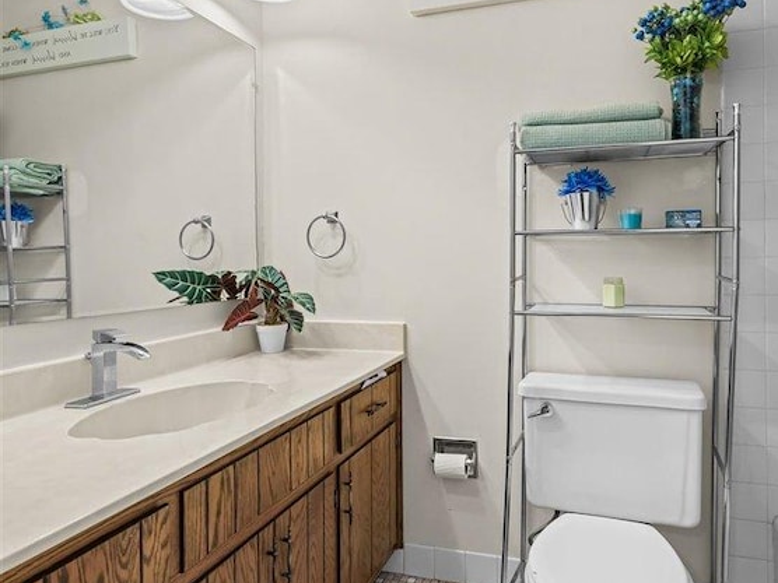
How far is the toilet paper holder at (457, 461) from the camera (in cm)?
211.9
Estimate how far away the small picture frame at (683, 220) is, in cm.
177.1
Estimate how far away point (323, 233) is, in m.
2.21
